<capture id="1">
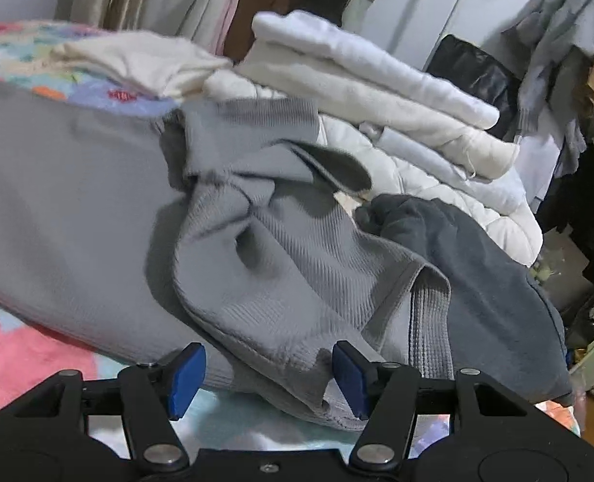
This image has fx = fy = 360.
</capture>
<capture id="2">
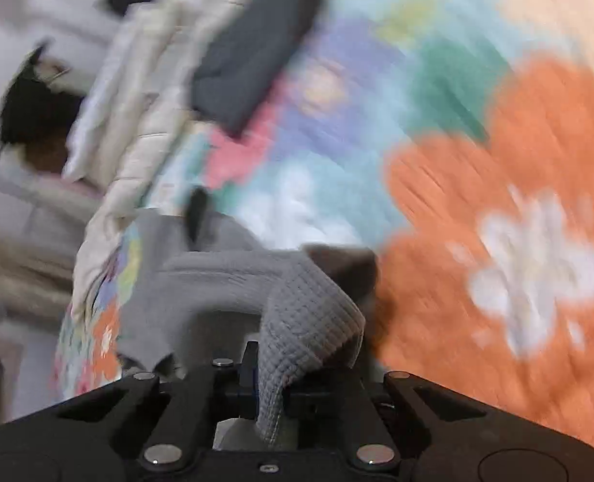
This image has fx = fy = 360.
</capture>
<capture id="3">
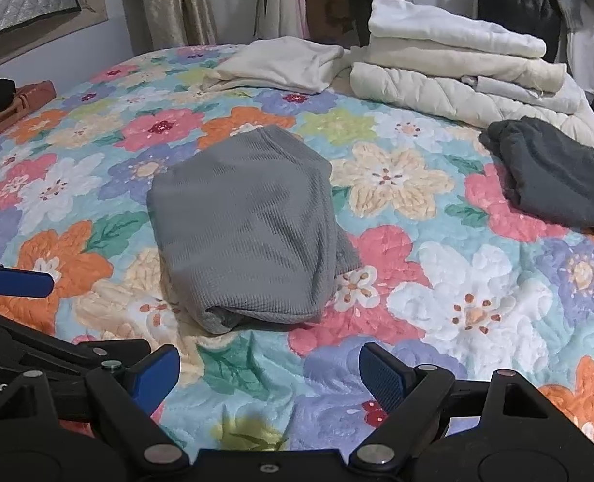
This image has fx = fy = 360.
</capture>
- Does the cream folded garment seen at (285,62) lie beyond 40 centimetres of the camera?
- yes
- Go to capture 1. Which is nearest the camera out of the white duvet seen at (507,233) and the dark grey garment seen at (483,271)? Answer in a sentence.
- Of the white duvet seen at (507,233) and the dark grey garment seen at (483,271), the camera is closer to the dark grey garment.
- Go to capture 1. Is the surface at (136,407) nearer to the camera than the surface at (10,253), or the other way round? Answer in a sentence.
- Between the surface at (10,253) and the surface at (136,407), the one more in the foreground is the surface at (136,407).
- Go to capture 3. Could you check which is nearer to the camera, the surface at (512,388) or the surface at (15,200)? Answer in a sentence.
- Comparing the surface at (512,388) and the surface at (15,200), the smaller distance from the camera belongs to the surface at (512,388).
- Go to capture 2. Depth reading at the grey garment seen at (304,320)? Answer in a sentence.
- The grey garment seen at (304,320) lies at roughly 9.5 centimetres from the camera.
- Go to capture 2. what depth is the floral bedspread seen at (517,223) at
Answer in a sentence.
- The camera is separated from the floral bedspread seen at (517,223) by 11.4 centimetres.
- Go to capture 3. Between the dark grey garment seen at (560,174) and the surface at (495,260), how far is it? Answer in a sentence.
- A straight line from the surface at (495,260) to the dark grey garment seen at (560,174) would be 22.8 centimetres long.
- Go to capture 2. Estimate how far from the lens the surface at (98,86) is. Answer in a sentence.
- Relative to the camera, the surface at (98,86) sits at a depth of 50.5 centimetres.
